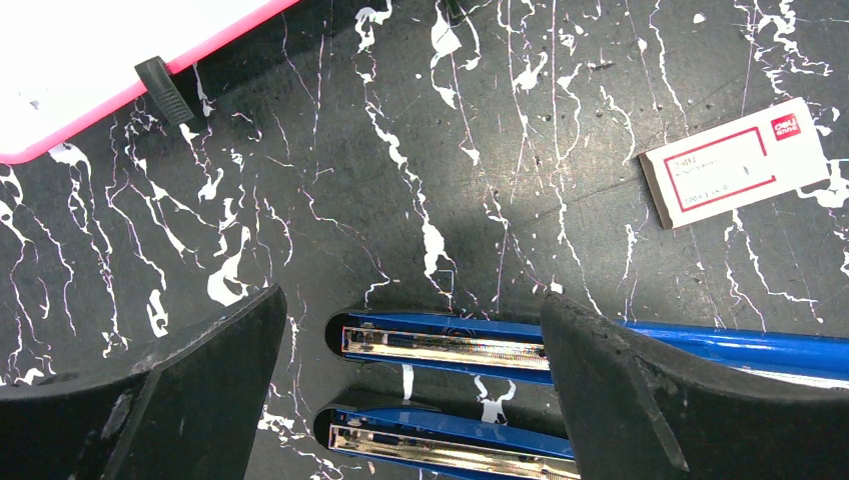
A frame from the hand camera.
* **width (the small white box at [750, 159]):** 0.038 m
